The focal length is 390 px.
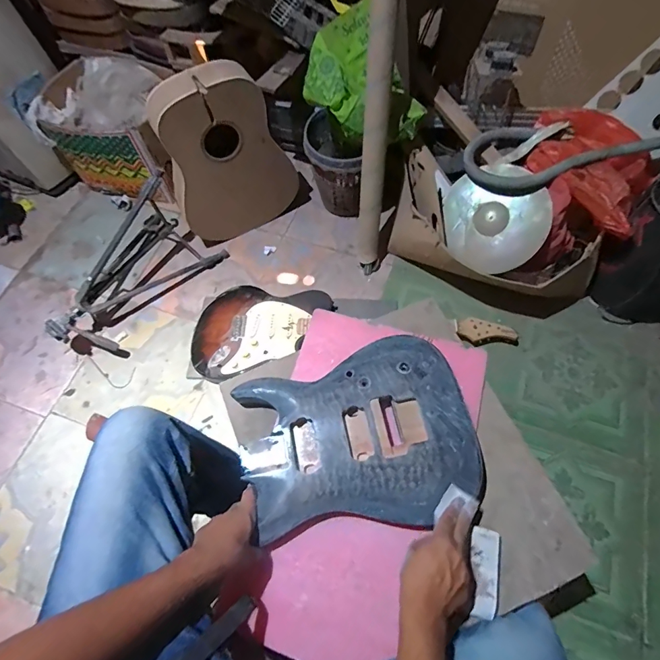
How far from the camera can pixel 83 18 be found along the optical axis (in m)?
1.383

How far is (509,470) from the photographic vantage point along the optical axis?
643 millimetres

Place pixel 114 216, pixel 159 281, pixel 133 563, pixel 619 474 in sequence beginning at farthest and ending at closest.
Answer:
1. pixel 114 216
2. pixel 159 281
3. pixel 619 474
4. pixel 133 563

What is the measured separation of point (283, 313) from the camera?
1.184 m

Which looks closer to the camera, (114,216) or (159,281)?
(159,281)

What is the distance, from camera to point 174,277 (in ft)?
4.310

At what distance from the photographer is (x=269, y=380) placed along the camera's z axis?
0.687 m

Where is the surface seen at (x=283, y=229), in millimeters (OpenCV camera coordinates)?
(-163, -355, 1405)

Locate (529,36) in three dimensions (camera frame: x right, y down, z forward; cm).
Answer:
(59.3, -87.2, 117.1)

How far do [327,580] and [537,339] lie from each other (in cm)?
93.9

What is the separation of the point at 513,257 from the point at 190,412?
997 millimetres

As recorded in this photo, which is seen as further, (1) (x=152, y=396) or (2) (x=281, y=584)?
(1) (x=152, y=396)

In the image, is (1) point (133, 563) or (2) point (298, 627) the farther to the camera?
(2) point (298, 627)

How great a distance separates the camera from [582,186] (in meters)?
1.003

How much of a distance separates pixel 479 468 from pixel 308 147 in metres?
1.037

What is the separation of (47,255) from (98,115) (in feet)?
1.745

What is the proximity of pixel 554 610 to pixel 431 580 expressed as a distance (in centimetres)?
65.8

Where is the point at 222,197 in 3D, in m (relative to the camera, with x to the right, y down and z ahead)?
(-0.338, -0.417, 1.252)

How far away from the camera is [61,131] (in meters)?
1.297

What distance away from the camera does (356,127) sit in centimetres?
107.4

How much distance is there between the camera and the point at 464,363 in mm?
703

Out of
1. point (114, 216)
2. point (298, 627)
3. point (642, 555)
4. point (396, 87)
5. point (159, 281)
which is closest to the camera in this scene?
point (298, 627)

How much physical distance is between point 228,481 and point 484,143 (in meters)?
1.133
